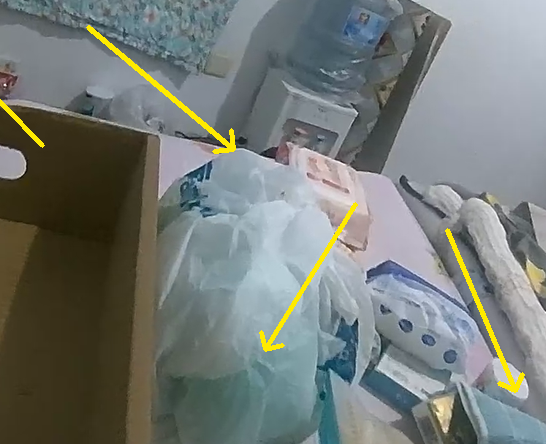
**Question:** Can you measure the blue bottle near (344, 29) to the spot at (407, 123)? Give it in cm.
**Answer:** ~54 cm

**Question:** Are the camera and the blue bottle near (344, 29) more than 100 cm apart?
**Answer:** Yep

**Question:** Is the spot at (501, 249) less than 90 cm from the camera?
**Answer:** Yep

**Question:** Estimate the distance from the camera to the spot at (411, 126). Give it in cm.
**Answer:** ~204 cm

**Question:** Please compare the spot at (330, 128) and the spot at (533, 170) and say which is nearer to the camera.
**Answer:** The spot at (330, 128)

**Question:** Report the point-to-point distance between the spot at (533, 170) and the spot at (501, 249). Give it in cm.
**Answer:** ~178 cm

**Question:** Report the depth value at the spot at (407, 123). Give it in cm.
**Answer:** ~203 cm

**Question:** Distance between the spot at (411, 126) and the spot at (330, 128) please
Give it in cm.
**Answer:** ~42 cm

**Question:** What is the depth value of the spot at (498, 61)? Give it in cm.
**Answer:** ~195 cm

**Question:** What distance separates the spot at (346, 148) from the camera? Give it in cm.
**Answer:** ~194 cm

